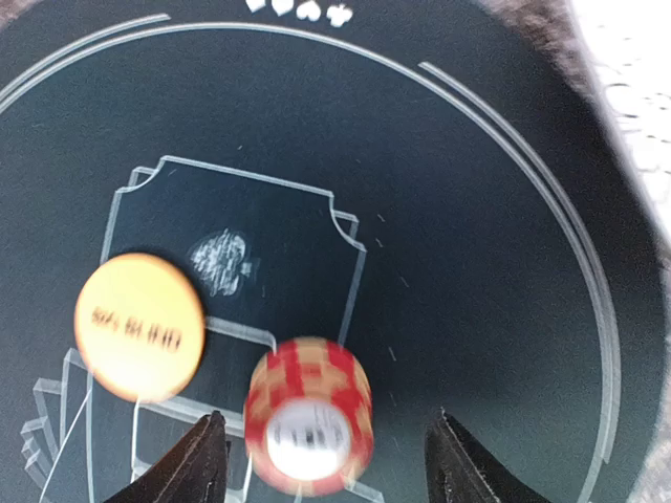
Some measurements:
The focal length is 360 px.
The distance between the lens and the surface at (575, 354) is 12.0 cm.
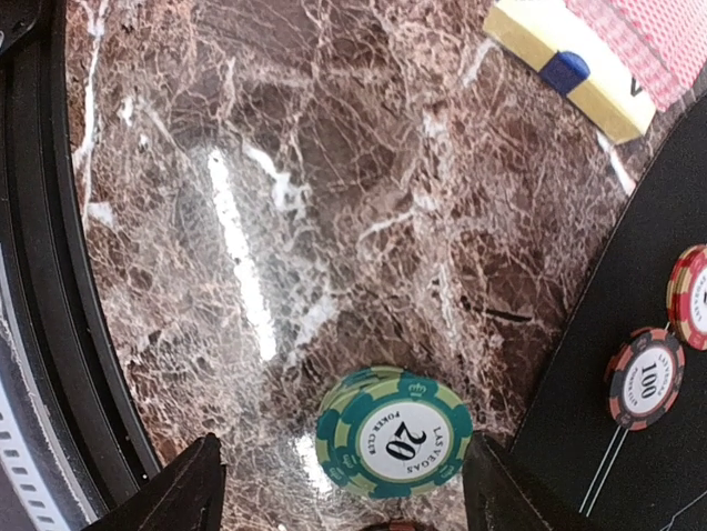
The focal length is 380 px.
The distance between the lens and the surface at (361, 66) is 11.7 cm.
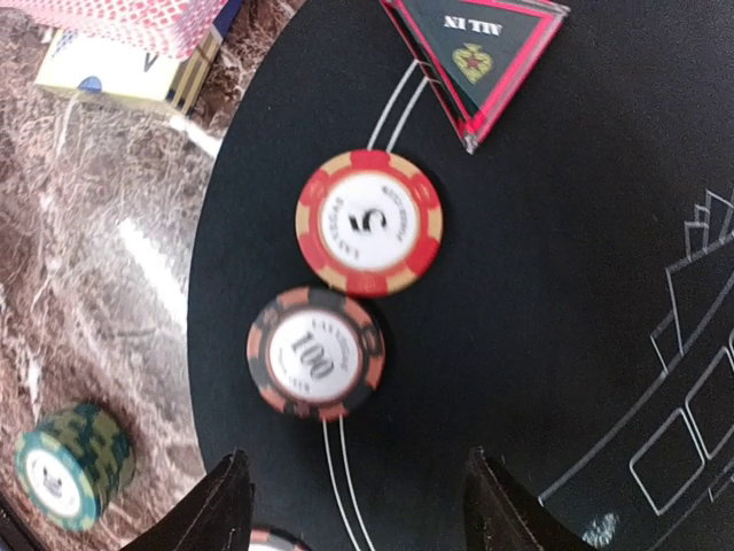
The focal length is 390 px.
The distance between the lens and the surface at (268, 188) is 11.6 cm.
